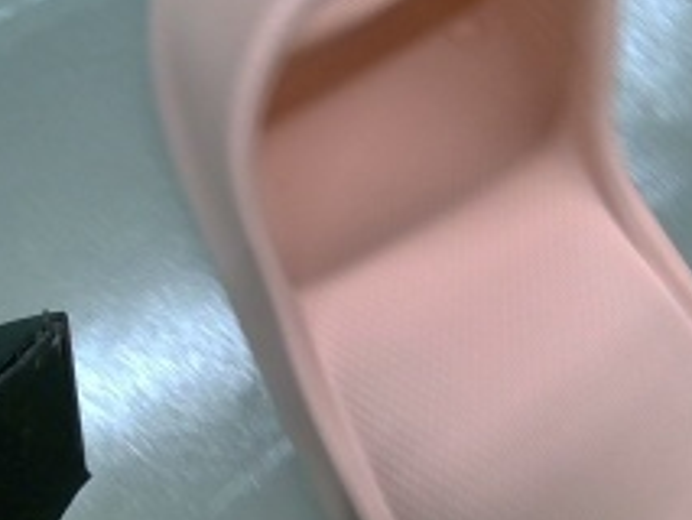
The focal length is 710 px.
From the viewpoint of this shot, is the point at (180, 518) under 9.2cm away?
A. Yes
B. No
B
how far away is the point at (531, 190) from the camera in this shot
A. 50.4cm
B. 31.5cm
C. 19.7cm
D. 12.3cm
C
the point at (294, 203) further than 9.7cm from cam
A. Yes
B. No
A
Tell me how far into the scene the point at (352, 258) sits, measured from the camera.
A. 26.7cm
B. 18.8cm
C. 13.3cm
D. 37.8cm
B
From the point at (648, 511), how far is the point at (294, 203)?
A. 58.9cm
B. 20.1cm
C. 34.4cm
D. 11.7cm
D
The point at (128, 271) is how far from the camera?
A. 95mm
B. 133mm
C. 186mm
C
